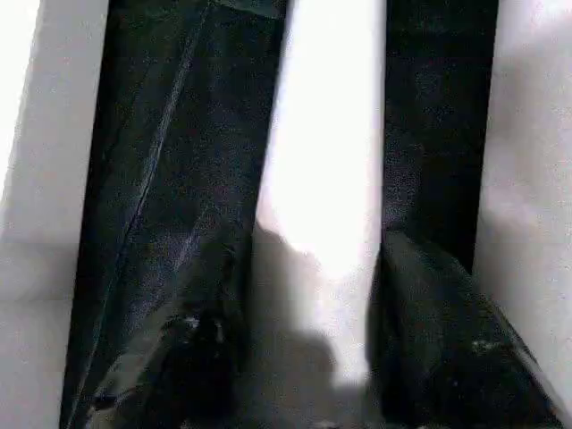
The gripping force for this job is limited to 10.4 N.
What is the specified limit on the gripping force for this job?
10.4 N

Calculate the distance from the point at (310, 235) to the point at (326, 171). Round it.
Around 2cm, point to point.

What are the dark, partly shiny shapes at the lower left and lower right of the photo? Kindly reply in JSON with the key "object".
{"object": "gripper fingers"}

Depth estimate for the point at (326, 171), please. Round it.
Maybe 10cm.

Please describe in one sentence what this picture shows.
The picture is a blurry close-up of a long, pale bar running between two dark gripper fingers, with a dark, creased surface behind it and further pale surfaces at the left and right edges.

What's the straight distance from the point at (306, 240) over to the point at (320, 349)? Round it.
Around 3cm.

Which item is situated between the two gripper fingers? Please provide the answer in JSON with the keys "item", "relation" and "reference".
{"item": "long pale bar", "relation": "between", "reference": "the two gripper fingers"}

